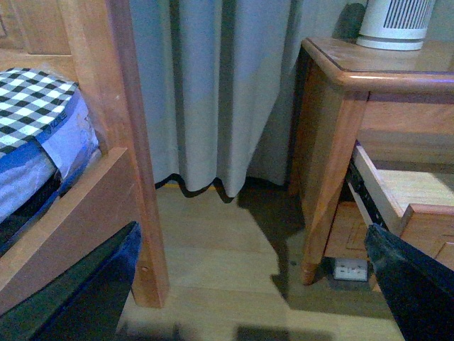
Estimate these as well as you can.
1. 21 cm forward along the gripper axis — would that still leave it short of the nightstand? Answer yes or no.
Yes.
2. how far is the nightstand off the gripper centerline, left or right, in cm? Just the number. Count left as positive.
-16.7
